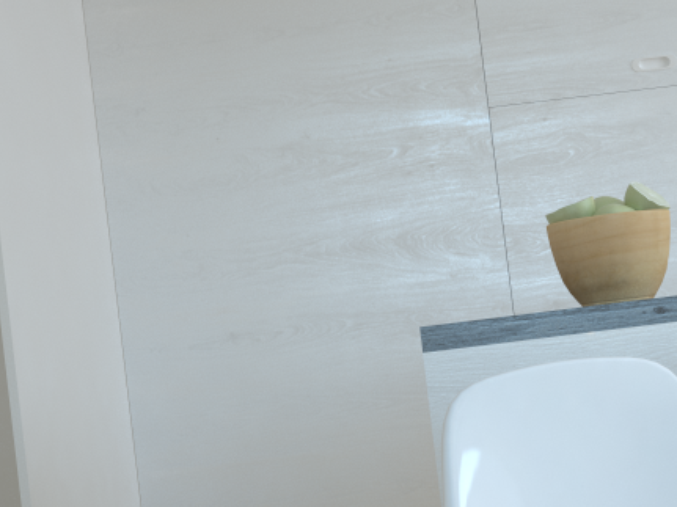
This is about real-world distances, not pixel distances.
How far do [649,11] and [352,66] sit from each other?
86 cm

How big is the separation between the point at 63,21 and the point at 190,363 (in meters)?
0.99

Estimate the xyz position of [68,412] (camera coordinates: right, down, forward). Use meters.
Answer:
(-0.63, 0.38, 3.37)

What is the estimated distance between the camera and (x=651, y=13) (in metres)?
3.90

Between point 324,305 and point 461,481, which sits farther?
point 324,305

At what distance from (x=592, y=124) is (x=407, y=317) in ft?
2.49

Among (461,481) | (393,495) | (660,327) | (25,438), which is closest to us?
(461,481)

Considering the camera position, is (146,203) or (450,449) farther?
(146,203)

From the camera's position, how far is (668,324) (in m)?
2.09

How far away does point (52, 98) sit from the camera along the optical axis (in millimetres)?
3595

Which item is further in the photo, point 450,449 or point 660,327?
point 660,327

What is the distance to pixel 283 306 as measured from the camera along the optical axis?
395cm

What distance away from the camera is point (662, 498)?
4.08ft

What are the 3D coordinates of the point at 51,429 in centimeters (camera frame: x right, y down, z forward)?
(-64, 40, 321)

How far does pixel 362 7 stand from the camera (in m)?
3.97

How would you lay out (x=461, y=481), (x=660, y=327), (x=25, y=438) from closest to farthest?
(x=461, y=481), (x=660, y=327), (x=25, y=438)

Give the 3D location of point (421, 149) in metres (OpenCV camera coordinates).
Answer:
(0.24, -0.29, 3.94)

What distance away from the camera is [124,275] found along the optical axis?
3.99 meters

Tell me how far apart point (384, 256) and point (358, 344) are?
26 centimetres

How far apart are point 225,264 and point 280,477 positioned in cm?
62

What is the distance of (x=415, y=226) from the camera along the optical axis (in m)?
3.93

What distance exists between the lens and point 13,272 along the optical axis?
3093mm

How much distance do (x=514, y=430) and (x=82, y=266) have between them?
2.59m
